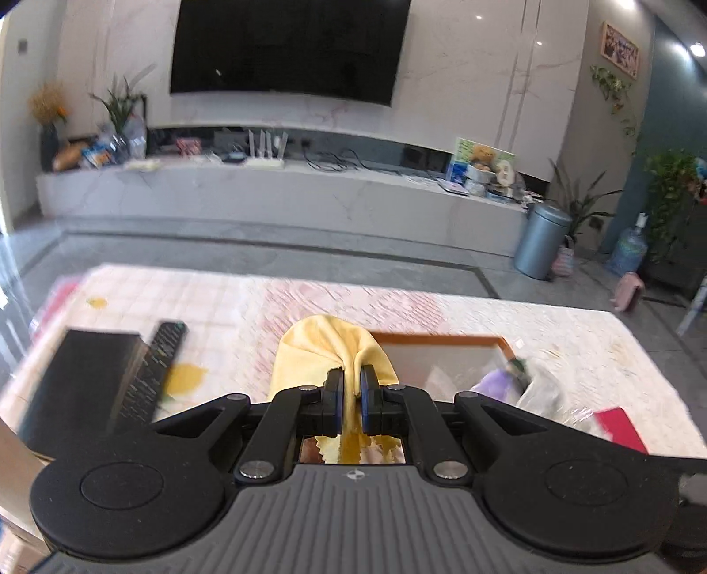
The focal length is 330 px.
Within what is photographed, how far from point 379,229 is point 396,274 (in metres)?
0.386

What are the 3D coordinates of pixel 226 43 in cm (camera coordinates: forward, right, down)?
(120.0, -64.0, -126.0)

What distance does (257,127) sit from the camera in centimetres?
156.4

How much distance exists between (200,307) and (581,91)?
2.389m

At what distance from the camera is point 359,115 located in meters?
1.588

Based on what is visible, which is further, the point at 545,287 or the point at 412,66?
the point at 545,287

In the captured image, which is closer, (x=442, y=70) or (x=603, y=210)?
(x=442, y=70)

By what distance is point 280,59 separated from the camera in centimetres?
129.3

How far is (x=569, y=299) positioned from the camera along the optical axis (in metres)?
1.552

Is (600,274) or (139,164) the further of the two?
(600,274)

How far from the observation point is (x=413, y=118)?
5.272ft

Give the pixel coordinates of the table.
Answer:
(442, 309)

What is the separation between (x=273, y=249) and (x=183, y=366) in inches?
45.59

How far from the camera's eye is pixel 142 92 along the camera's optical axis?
132.6 cm

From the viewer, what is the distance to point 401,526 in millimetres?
48

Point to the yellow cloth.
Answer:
[332, 349]

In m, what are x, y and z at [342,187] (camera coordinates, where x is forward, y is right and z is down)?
(1.579, -0.058, -0.531)

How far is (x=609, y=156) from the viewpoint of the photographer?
1.685 m

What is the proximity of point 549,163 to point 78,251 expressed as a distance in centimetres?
278.4
